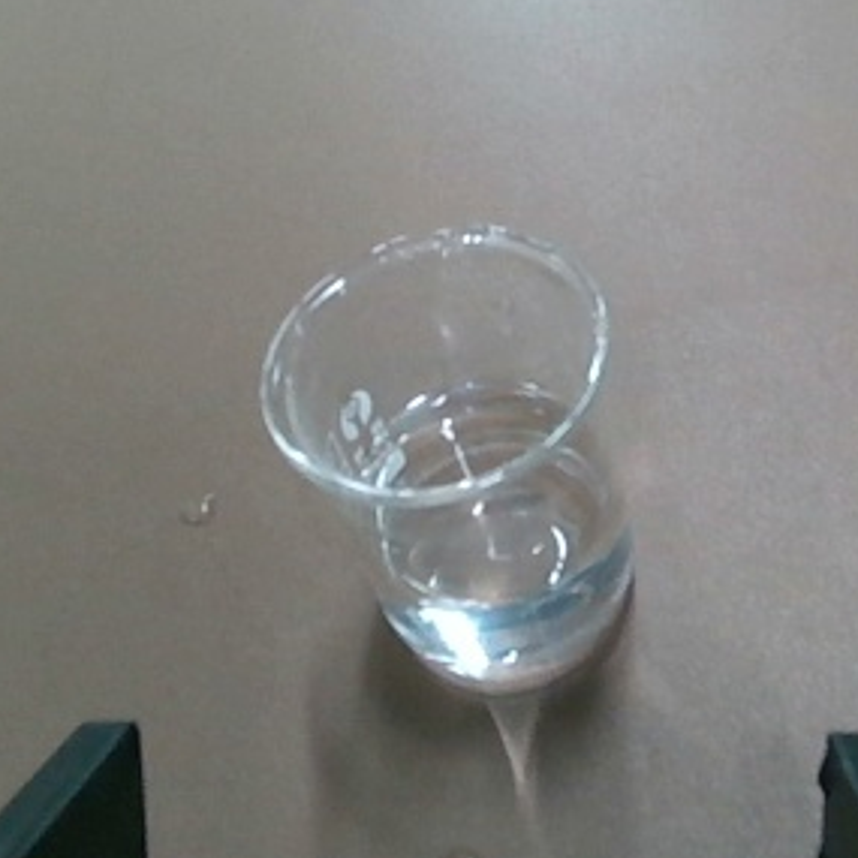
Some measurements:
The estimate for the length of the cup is 82 mm.
